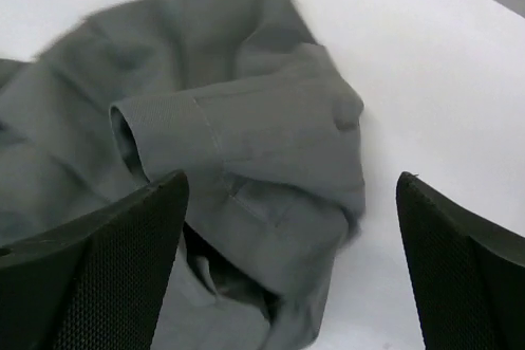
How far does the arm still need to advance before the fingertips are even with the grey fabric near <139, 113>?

Around 8.6 centimeters to go.

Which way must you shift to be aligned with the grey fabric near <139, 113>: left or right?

Left, I think.

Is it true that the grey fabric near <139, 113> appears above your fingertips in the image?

Yes.

